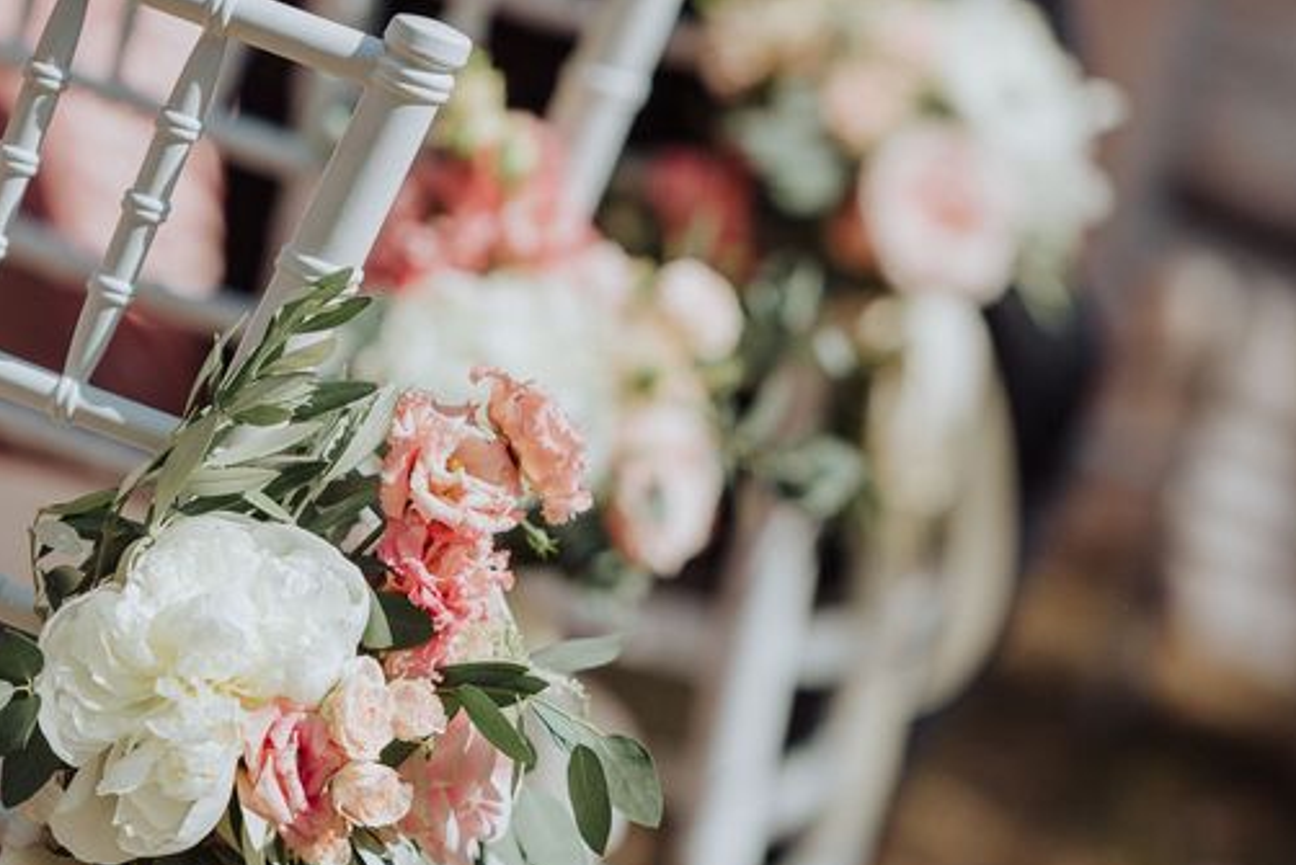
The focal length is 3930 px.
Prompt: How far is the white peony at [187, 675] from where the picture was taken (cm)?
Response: ~123.5 centimetres

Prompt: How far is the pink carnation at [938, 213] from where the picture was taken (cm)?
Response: ~202.7 centimetres

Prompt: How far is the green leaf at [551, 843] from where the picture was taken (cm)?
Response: ~131.3 centimetres

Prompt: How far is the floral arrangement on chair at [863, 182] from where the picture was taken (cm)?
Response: ~202.3 centimetres

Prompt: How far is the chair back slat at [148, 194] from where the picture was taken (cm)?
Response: ~129.7 centimetres

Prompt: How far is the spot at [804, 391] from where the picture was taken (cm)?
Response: ~204.8 centimetres

